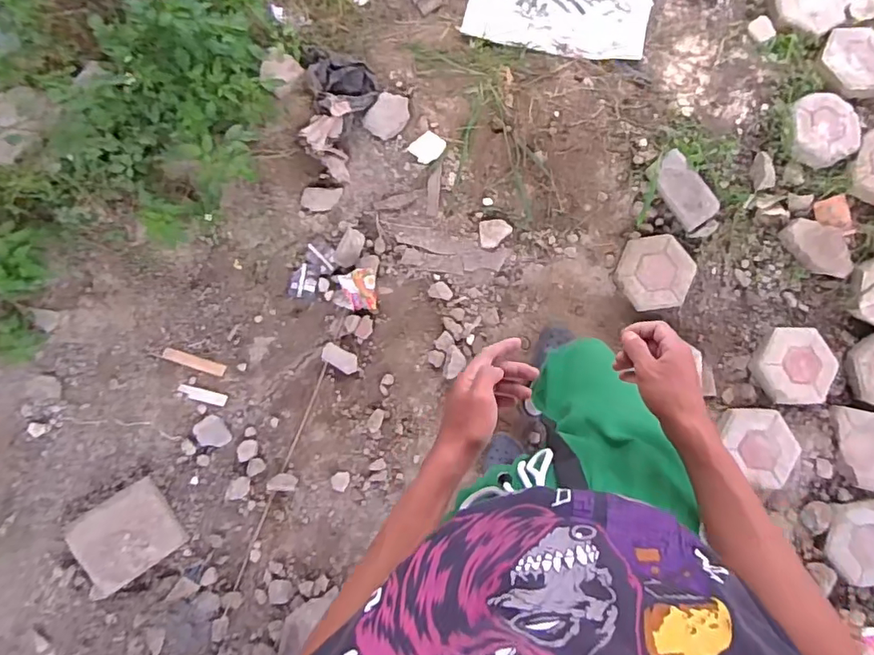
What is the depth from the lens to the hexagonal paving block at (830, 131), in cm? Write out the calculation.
Edges: (825, 92), (825, 169)
Real span parallel to the image plane ≈ 21.1 cm
Span in the image = 169 − 92 = 77 px
Focal length ≈ 530 px
Depth = focal length × real span / span in the image = 530 × 21.1 / 77 = 145.2 cm
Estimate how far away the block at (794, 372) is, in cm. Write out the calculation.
Edges: (749, 367), (839, 367)
Real span parallel to the image plane ≈ 23.8 cm
Span in the image = 839 − 749 = 90 px
Depth = focal length × real span / span in the image = 530 × 23.8 / 90 = 140.2 cm
